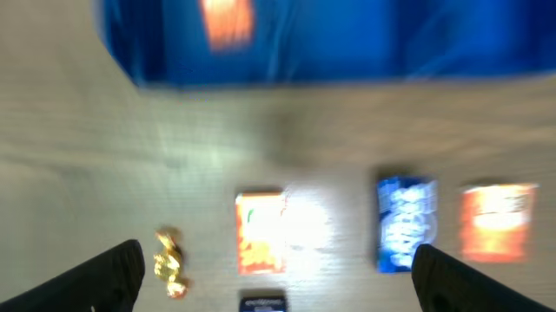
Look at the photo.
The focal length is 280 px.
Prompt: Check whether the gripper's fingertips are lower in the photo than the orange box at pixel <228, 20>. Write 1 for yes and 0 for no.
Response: 1

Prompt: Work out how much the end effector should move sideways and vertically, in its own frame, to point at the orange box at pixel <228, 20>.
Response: 4.9 centimeters to the left and 7.2 centimeters up

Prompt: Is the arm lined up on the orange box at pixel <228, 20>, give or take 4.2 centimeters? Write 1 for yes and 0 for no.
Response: 0

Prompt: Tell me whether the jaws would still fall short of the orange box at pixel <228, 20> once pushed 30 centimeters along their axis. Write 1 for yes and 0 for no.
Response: 0

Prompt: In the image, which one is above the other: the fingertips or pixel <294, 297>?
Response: the fingertips

